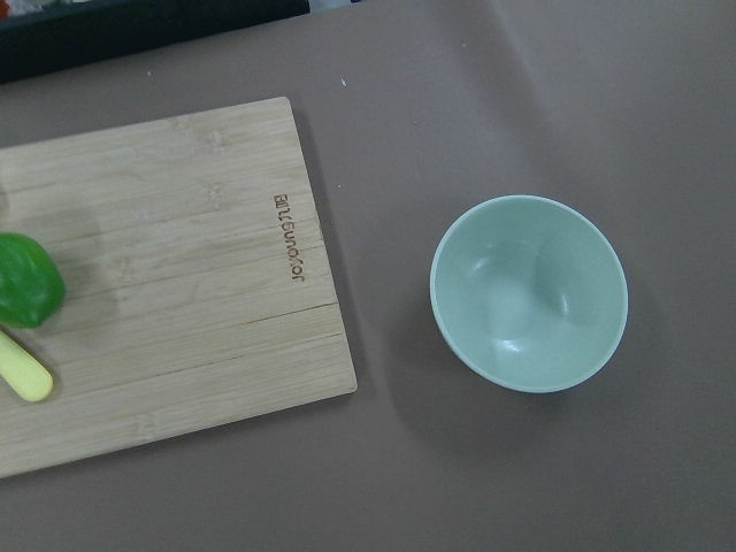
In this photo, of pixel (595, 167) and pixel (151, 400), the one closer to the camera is pixel (151, 400).
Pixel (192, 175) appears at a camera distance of 40.2 centimeters.
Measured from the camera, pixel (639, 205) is 44.0 centimeters away.
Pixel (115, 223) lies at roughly 38.8 centimeters from the camera.
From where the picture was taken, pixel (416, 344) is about 39.8 centimeters away.
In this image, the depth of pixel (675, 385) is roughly 40.3 centimeters.
